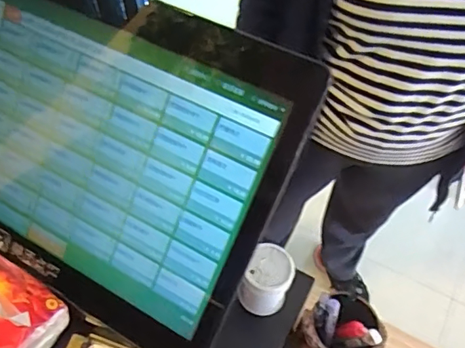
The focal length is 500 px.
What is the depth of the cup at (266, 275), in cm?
56.5
